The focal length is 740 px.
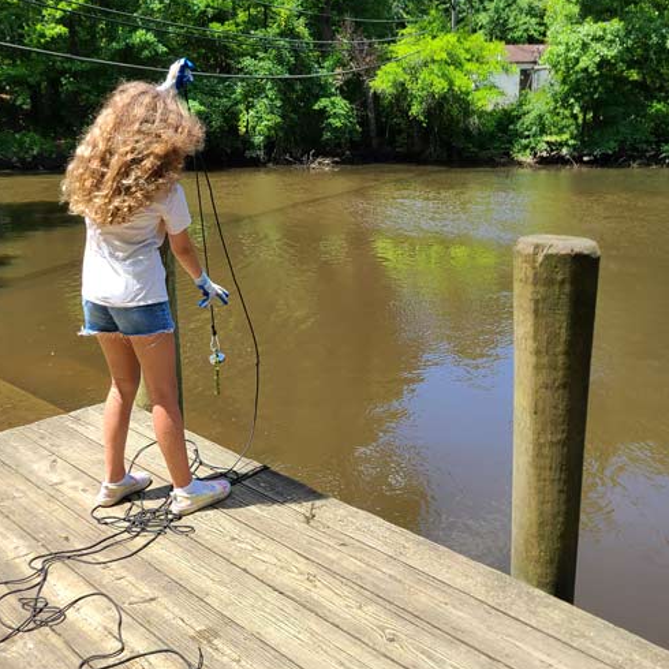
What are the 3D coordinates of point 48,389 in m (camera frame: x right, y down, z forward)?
(-2.47, 0.48, 6.44)

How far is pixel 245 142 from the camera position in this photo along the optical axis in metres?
26.2

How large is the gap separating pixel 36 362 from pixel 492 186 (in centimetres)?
1518

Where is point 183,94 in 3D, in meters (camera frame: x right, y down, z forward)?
(-0.59, -0.94, 2.94)

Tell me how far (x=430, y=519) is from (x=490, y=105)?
85.1ft

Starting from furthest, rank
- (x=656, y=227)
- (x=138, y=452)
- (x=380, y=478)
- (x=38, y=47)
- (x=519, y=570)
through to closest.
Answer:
1. (x=38, y=47)
2. (x=656, y=227)
3. (x=380, y=478)
4. (x=138, y=452)
5. (x=519, y=570)

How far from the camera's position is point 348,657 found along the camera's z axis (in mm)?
2164

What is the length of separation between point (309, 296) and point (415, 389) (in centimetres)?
315

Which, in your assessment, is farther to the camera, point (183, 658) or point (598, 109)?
point (598, 109)

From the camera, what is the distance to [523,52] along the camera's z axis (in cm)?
3711

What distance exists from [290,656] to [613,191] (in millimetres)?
18145

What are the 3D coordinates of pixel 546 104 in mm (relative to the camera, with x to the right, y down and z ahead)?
(7513, -8134, 25994)

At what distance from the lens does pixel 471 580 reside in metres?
2.49

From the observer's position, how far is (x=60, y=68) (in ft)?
83.7

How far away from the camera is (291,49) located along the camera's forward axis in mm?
26320

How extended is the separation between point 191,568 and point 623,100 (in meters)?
27.6

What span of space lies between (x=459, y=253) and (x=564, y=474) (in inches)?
371

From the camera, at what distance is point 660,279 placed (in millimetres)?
9836

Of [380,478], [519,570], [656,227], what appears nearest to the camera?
[519,570]

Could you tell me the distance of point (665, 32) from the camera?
24297mm

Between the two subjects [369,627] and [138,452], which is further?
[138,452]

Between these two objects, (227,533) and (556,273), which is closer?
(556,273)

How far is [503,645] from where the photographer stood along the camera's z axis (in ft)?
7.18
